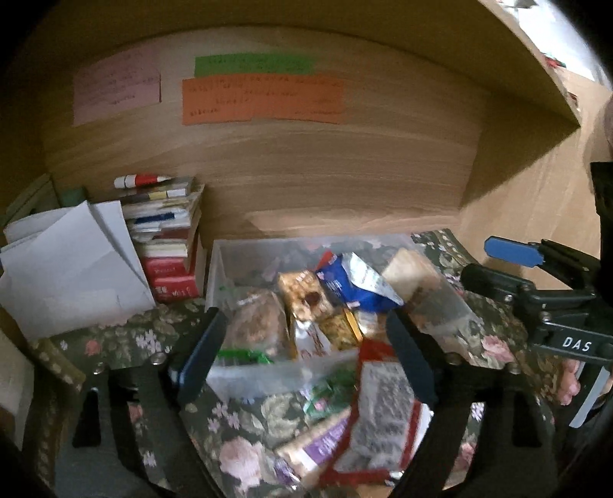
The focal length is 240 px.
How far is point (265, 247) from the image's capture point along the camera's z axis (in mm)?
270

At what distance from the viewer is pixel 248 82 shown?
8.91 inches

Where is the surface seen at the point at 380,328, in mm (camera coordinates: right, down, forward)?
(80, 87, 235)

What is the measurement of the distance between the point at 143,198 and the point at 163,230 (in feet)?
0.221

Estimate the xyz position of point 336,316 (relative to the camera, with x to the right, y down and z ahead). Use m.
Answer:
(0.031, 0.072, 0.242)

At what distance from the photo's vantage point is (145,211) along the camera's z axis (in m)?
0.198

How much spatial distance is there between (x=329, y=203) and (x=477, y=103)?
360 mm

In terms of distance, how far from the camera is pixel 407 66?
0.801 ft

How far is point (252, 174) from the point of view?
303 millimetres

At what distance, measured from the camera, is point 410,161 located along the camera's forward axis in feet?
1.144

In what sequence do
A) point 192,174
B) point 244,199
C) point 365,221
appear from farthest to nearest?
point 365,221
point 244,199
point 192,174

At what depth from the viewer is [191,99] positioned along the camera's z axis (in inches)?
8.57

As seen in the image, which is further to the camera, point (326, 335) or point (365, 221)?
point (365, 221)

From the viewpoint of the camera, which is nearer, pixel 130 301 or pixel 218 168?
pixel 130 301

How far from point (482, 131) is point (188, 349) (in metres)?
0.543

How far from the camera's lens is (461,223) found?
439 mm

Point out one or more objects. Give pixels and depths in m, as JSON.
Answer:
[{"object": "purple-labelled packet", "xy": [326, 441], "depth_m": 0.138}, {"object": "floral cloth", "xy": [127, 341], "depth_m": 0.174}, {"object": "blurred red-edged packet", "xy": [383, 418], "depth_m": 0.117}]

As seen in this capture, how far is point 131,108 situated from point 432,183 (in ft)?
1.629
